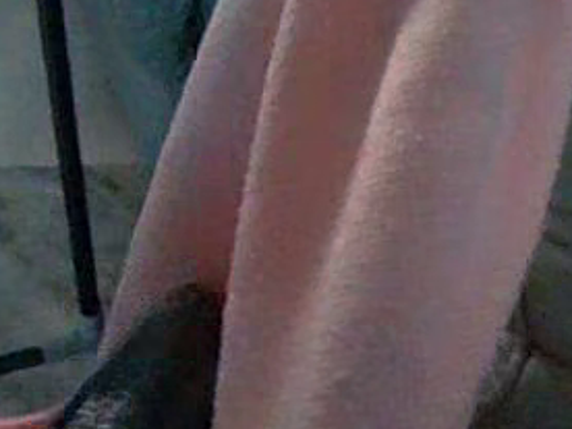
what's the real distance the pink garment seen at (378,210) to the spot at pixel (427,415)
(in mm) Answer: Between the pink garment seen at (378,210) and the spot at pixel (427,415), the distance is 17 millimeters.
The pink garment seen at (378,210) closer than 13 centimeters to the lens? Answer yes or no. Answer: Yes.
